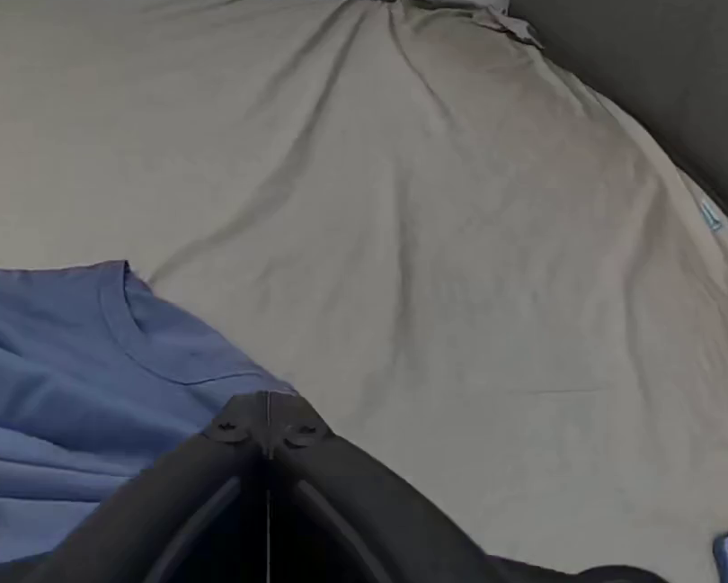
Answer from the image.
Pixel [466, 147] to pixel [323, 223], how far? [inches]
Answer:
10.0 in
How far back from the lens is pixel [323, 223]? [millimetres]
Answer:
450 mm
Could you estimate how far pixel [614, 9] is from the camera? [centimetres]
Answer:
78.7 cm
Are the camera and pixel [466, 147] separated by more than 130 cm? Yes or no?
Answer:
no
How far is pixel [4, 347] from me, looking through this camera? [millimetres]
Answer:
282 mm
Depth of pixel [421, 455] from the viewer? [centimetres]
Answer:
30.9 cm
